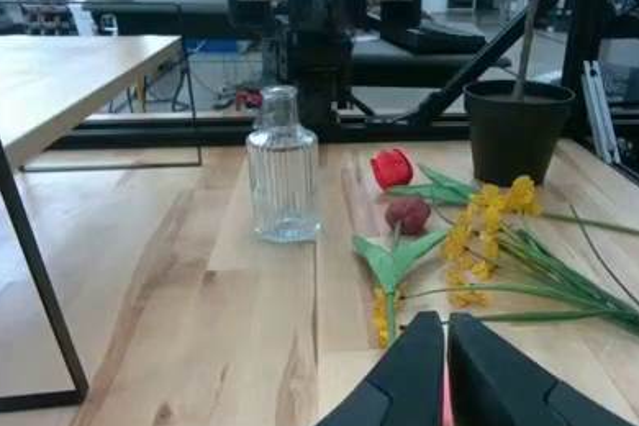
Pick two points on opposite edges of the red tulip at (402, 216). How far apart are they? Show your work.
Physical span ≈ 4.3 cm
Edges: (385, 216), (428, 216)
Apparent span = 428 - 385 = 43 px
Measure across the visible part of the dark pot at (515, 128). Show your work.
Physical span ≈ 10.6 cm
Edges: (471, 133), (561, 133)
Apparent span = 561 - 471 = 90 px
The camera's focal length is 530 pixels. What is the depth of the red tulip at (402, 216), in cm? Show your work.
Depth = focal length * physical span / apparent span = 530 * 4.3 / 43 = 53.0 cm
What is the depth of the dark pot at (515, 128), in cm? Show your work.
Depth = focal length * physical span / apparent span = 530 * 10.6 / 90 = 62.4 cm
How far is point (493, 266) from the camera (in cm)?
48.1
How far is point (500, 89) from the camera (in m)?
0.712
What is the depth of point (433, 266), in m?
0.480
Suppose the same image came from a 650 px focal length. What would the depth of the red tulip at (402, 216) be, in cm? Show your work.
Depth = focal length * physical span / apparent span = 650 * 4.3 / 43 = 65.0 cm
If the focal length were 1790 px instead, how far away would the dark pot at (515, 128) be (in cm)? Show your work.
Depth = focal length * physical span / apparent span = 1790 * 10.6 / 90 = 210.8 cm
